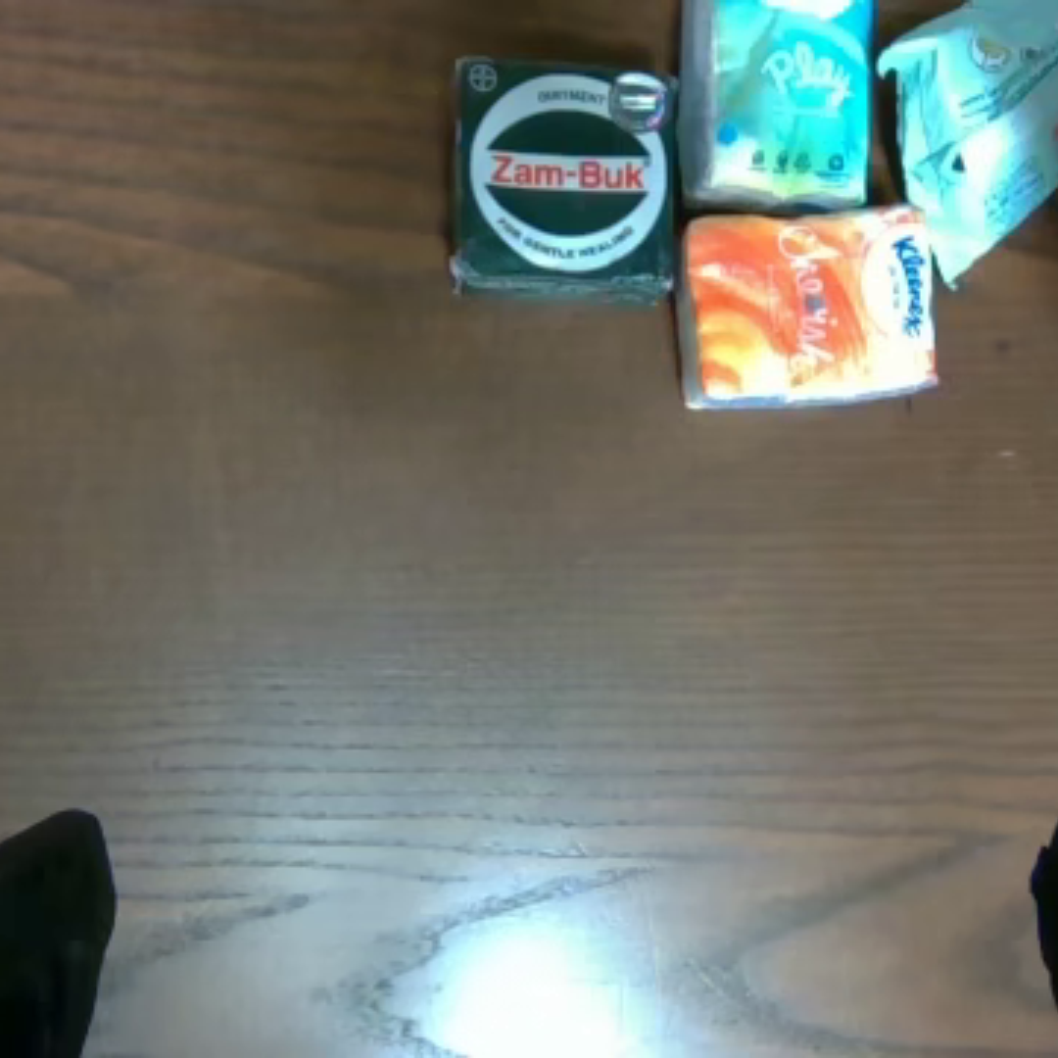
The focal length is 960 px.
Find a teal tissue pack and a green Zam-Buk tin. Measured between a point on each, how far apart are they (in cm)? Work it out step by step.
Teal tissue pack: at (774, 86), depth ≈ 26.8 cm
Green Zam-Buk tin: at (565, 145), depth ≈ 26.9 cm
Difference across the image ≈ 6.1 cm
Depth difference = 26.9 - 26.8 = 0.1 cm
Total distance = √(difference across the image² + depth difference²) = √(6.1² + 0.1²) = 6.1 cm
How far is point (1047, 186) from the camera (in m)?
0.285
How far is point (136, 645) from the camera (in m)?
0.282
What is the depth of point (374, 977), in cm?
29.3
